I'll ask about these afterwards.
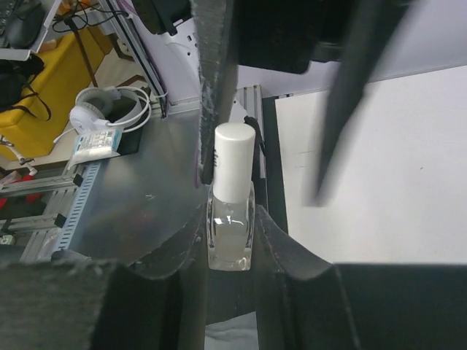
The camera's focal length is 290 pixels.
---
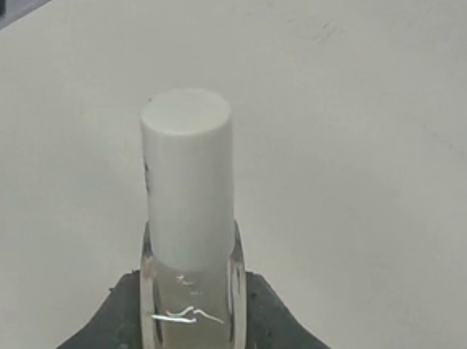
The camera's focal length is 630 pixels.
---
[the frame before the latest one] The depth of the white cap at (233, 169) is eleven centimetres.
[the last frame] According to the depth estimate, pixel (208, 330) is twelve centimetres from the camera.
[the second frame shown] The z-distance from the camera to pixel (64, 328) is fifty centimetres.
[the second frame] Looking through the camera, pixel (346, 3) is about sixty-nine centimetres away.
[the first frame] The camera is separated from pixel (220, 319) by forty-seven centimetres.
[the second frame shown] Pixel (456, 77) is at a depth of sixty-two centimetres.
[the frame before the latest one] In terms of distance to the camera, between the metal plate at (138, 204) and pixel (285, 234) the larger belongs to the metal plate at (138, 204).
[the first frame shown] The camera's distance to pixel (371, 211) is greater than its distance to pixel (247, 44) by thirty-eight centimetres.
